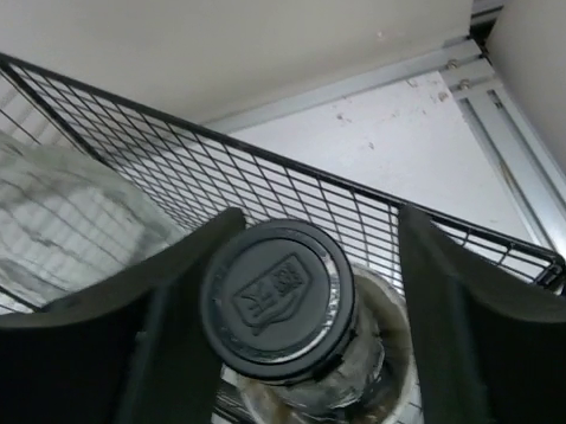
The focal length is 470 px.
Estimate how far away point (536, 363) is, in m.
0.05
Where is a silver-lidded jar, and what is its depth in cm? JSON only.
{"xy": [289, 323], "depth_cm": 8.4}
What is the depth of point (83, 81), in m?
0.40
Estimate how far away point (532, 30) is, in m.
0.46
